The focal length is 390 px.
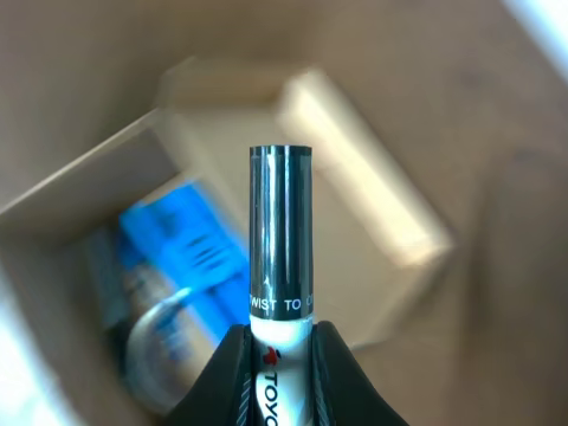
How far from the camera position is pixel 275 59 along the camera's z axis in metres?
0.376

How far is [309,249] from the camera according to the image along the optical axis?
0.088m

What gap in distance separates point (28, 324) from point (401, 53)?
0.384 meters

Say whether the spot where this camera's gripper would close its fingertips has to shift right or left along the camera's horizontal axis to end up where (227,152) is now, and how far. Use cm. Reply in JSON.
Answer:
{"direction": "left", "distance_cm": 4.0}

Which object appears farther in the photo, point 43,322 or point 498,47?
point 498,47

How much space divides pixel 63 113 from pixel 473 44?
1.339 feet

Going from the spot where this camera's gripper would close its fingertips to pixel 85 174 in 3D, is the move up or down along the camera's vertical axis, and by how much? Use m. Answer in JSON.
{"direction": "up", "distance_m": 0.061}

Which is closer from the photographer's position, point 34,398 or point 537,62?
point 34,398

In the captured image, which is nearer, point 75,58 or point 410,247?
point 410,247

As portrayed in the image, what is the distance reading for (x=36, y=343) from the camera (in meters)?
0.234

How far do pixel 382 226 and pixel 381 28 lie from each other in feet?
0.670

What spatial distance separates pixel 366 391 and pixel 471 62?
0.400m

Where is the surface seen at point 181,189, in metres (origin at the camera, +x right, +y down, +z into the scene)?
(-0.088, -0.020, 0.331)

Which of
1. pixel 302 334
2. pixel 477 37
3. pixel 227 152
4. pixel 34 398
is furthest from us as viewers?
pixel 477 37

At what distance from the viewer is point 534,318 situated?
0.325m

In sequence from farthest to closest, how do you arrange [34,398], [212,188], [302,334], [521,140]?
[521,140], [34,398], [212,188], [302,334]

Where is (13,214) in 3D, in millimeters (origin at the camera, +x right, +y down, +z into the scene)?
(-178, 1, 251)

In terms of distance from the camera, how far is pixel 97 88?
1.212 ft

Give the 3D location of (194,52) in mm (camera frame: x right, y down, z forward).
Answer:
(-88, -159, 378)

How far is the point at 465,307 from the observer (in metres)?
0.327

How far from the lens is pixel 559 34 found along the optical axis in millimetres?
383

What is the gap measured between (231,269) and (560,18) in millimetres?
409

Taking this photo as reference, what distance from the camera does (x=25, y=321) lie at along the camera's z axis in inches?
9.35

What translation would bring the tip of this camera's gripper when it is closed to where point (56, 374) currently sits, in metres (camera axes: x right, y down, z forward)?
(-0.140, 0.065, 0.139)

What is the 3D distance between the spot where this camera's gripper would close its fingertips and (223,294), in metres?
0.195

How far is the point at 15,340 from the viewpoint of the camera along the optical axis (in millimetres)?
320

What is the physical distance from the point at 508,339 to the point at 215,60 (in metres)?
0.366
